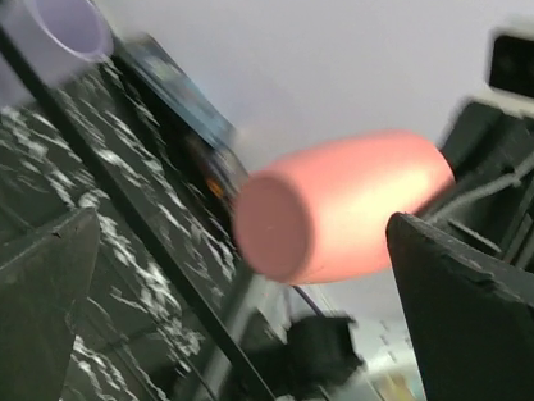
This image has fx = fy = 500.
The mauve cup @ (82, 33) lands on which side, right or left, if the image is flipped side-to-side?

right

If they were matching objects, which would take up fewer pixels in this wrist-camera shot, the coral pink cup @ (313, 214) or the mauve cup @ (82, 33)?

the mauve cup

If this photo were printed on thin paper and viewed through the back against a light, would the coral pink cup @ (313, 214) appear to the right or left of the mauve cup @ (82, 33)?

left

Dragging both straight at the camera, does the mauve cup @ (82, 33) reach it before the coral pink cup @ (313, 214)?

no

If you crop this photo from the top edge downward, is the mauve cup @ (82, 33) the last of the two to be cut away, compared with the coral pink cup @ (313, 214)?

no

